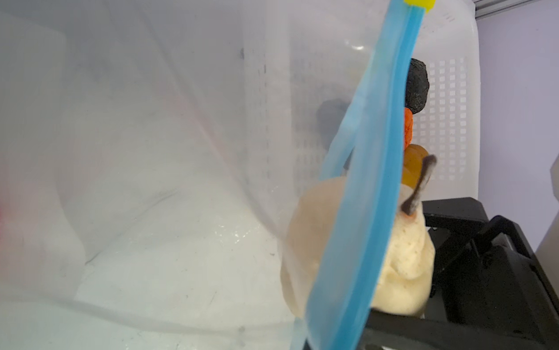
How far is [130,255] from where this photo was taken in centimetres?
23.7

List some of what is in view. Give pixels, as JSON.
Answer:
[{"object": "light-blue zipper strip", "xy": [370, 211]}, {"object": "large clear plastic zip-top bag", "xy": [117, 142]}]

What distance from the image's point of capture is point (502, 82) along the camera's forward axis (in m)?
0.625

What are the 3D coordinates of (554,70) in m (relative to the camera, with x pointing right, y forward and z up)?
(0.585, 0.547, 0.209)

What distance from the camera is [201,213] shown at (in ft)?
0.872

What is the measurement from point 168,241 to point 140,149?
0.223 feet

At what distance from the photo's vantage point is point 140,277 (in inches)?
9.48

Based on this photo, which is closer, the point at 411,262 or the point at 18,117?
the point at 411,262

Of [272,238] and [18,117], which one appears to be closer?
[18,117]

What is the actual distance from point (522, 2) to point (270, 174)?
0.712 meters

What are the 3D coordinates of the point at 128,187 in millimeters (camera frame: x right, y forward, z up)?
(-104, 235, -8)

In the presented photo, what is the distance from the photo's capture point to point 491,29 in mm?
640

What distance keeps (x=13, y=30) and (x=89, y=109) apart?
5.1cm

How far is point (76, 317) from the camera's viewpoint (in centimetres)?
22.0

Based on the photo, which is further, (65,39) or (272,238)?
(272,238)

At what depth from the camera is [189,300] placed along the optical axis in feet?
0.860

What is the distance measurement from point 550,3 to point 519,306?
2.475 feet

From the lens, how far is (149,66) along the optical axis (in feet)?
0.790
